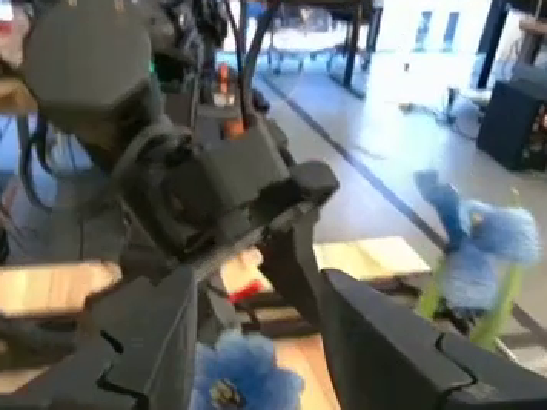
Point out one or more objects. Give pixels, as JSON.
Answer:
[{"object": "blue bloom", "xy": [232, 396]}]

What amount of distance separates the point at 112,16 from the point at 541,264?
2571 mm

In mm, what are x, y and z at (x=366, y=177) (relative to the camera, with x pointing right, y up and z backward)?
(543, 165, -3059)

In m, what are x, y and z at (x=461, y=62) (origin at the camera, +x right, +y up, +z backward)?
(1.723, 1.321, -4.815)

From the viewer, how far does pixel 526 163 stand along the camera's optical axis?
3.31 m

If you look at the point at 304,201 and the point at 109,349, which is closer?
the point at 109,349

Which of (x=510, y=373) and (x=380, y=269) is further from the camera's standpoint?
(x=380, y=269)

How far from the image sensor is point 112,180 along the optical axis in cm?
27.9

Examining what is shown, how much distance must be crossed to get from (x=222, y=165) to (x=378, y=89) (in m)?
4.53

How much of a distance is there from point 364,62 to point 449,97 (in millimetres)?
996

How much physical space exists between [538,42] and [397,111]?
1081 mm

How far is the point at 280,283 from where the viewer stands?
0.33 m

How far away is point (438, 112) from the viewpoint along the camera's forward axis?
4220 mm

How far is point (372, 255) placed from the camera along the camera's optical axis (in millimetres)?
767

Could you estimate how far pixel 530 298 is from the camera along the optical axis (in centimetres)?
217.0

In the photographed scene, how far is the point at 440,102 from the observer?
171.41 inches

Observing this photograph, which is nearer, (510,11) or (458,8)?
(510,11)

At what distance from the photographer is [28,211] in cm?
209.3
